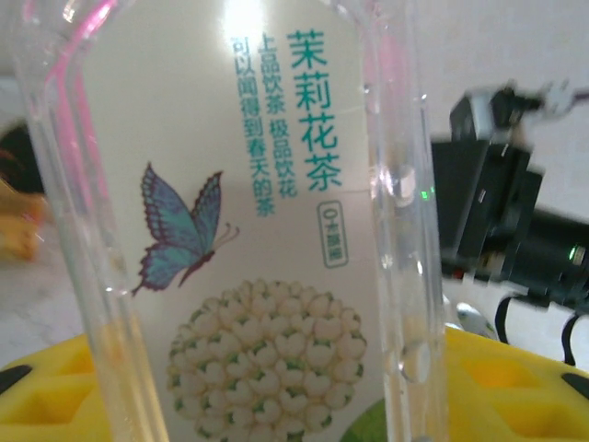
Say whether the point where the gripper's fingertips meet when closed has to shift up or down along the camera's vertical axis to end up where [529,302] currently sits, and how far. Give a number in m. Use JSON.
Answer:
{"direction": "down", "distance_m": 0.022}

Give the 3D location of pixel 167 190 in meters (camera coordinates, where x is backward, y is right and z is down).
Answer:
(-0.060, -0.021, -0.005)

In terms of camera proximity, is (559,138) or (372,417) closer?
(372,417)

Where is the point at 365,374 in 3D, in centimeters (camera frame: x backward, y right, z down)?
(-6.3, 1.3, 2.7)

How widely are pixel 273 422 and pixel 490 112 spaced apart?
23.1 centimetres

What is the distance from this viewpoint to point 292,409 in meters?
0.06

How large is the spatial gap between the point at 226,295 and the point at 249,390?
17mm

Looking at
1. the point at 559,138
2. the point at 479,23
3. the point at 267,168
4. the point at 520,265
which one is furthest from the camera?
the point at 479,23

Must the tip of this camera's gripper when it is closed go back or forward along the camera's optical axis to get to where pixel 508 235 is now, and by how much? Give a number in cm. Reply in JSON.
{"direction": "forward", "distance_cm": 8.8}

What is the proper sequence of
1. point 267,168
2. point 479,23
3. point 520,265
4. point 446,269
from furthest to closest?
point 479,23 → point 446,269 → point 520,265 → point 267,168

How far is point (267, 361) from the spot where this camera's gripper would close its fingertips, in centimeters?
3.4

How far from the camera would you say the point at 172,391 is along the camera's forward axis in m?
0.06

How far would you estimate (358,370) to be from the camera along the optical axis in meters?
0.06

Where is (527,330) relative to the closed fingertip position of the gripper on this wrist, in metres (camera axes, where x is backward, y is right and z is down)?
(-0.505, 0.394, 0.157)

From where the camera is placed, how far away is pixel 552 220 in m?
0.20

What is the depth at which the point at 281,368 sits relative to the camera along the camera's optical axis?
0.204 feet

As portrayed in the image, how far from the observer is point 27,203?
29.2cm

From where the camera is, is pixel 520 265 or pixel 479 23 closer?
pixel 520 265

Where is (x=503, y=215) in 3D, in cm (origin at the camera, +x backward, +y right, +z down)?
(-17.3, 10.2, -0.2)

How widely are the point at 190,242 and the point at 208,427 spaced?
33 millimetres

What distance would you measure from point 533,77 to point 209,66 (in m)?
0.63

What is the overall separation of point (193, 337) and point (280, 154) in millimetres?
35

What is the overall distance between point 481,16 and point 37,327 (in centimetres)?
70.4

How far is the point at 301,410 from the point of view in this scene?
63 millimetres

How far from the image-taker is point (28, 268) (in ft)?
1.03

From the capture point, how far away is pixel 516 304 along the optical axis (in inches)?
23.81

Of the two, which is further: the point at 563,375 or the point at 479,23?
the point at 479,23
